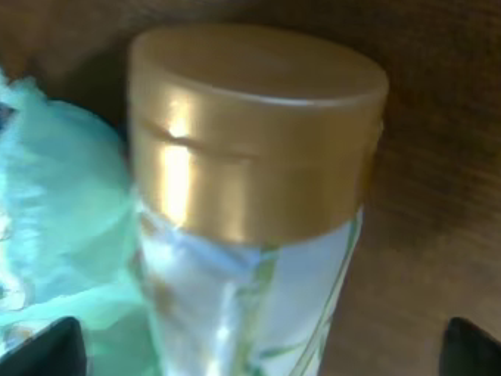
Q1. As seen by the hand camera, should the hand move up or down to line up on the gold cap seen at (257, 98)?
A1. up

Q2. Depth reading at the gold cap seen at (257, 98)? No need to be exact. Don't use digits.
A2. three inches

